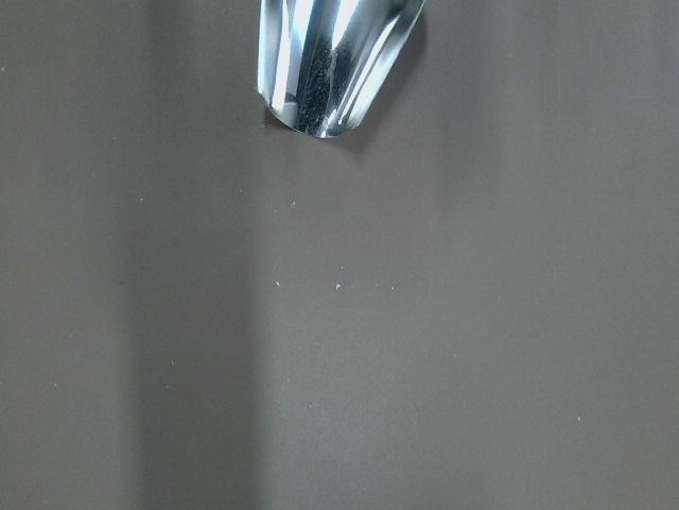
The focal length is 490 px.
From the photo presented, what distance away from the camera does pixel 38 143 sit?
325 millimetres

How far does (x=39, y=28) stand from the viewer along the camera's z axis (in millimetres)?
318

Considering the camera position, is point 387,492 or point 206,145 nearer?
point 206,145

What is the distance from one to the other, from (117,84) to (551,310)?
1.076ft

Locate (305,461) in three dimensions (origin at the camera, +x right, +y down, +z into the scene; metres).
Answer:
(-0.025, 0.147, 0.346)

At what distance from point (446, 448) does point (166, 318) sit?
216 millimetres

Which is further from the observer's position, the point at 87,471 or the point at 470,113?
the point at 87,471

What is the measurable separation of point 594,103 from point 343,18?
0.174 meters

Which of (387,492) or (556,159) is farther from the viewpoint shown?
(387,492)

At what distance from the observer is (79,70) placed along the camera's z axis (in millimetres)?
321

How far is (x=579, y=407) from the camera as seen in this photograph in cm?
34.4

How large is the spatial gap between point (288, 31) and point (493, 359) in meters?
0.253

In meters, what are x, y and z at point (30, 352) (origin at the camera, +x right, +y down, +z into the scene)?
(-0.214, 0.068, 0.337)

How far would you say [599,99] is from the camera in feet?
1.063

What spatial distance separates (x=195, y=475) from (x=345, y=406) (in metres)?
0.117

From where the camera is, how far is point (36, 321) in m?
0.335

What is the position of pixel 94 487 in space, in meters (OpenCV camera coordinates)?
(-0.174, 0.166, 0.347)

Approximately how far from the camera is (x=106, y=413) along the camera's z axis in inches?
13.45

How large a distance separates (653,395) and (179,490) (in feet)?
1.116

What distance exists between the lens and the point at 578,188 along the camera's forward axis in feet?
1.080

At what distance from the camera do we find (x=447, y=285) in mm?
335
